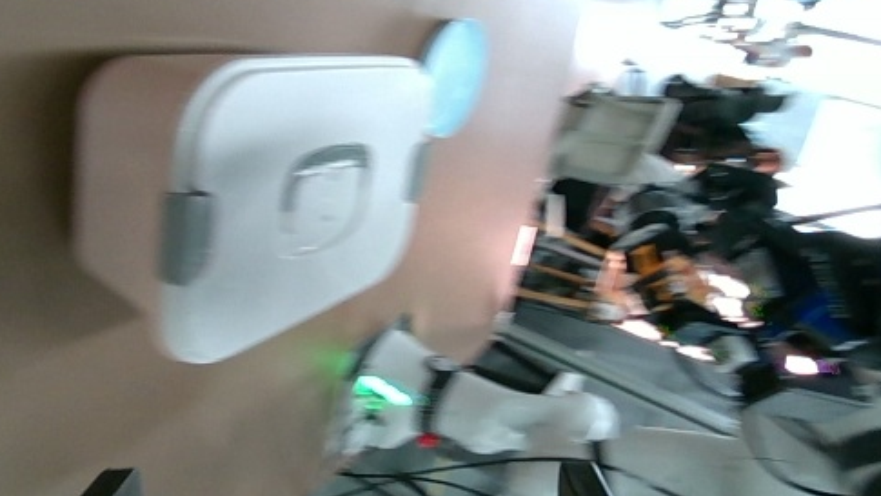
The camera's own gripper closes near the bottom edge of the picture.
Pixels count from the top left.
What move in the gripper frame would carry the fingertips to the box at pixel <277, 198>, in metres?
0.085 m to the left, 0.040 m up, 0.381 m forward

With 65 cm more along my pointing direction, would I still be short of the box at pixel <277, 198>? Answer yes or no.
No

